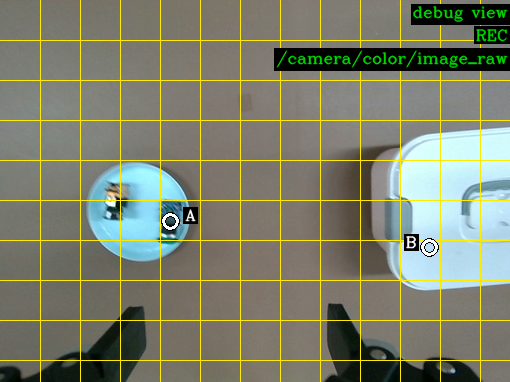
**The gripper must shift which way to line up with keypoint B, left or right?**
Right

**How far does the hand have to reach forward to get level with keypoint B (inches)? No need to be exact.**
11 inches

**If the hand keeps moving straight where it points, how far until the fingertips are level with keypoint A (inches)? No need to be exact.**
16 inches

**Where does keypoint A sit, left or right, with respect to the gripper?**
Left

